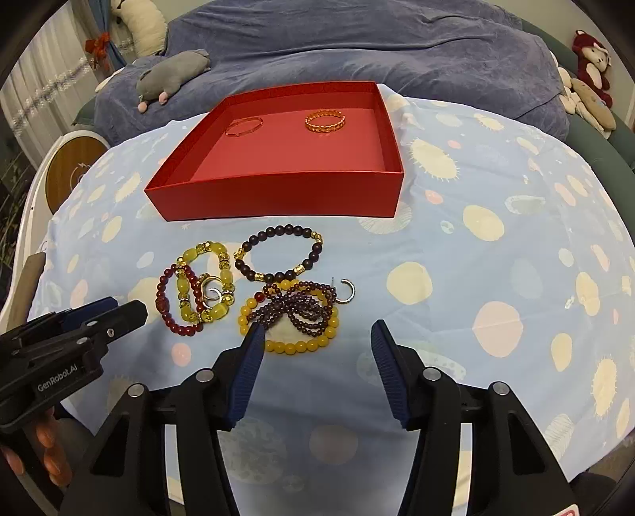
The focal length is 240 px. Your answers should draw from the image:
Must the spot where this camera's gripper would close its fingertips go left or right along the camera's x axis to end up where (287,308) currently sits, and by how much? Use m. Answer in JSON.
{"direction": "left", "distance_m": 0.023}

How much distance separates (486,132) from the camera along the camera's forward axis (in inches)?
11.11

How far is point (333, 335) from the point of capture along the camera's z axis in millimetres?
158

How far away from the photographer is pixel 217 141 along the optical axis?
313 mm

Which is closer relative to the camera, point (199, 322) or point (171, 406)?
point (171, 406)

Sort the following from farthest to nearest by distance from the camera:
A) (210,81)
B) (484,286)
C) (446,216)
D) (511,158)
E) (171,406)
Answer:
(210,81) → (511,158) → (446,216) → (484,286) → (171,406)

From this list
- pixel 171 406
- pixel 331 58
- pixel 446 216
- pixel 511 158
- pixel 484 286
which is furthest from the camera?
pixel 331 58

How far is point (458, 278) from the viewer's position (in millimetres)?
168

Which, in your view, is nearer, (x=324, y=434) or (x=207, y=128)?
(x=324, y=434)

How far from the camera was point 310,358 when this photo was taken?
0.498 feet

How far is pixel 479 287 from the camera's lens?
6.39 inches

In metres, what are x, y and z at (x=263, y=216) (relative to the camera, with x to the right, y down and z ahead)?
(-0.050, -0.046, 0.217)

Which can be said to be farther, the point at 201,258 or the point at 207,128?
the point at 207,128

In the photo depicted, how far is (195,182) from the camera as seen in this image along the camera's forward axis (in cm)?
18.3

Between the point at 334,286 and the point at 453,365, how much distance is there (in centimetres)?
10.1

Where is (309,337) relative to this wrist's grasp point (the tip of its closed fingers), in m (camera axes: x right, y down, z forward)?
(-0.007, 0.010, 0.029)

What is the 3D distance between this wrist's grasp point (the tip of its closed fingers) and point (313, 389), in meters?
0.042

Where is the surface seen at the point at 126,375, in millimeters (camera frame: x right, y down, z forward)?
(-167, 94, 149)

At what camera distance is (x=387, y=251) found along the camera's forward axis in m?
0.187

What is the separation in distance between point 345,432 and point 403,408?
8.1 centimetres

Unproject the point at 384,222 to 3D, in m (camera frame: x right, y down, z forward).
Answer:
(0.055, -0.037, 0.200)

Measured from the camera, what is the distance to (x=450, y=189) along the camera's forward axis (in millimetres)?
216

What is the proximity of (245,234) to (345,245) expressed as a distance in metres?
0.088

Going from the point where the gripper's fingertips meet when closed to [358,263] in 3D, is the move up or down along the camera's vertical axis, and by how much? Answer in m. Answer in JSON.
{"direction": "up", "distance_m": 0.039}

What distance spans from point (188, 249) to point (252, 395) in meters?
0.145

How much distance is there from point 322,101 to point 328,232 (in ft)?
0.831

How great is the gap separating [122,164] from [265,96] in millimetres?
332
